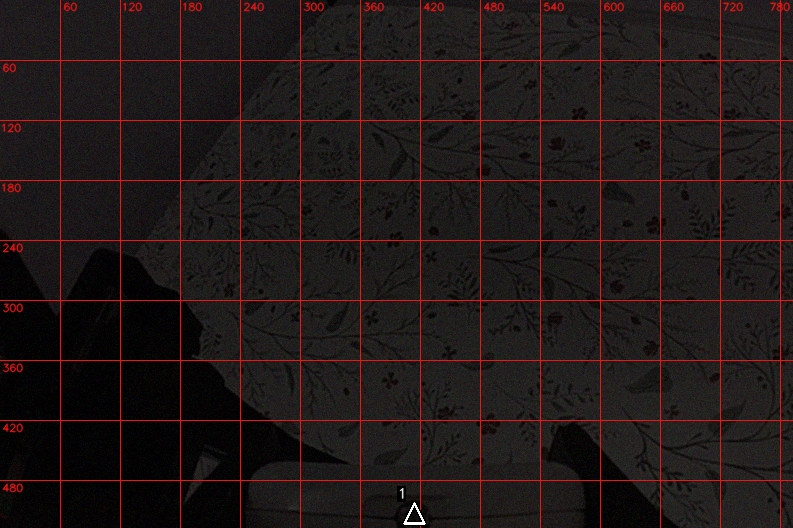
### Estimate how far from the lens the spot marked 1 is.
about 62 mm

